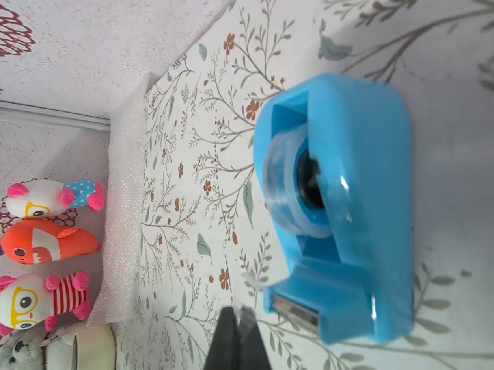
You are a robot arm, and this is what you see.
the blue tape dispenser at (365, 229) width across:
56mm
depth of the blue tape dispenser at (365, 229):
93mm
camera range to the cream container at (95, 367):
534mm
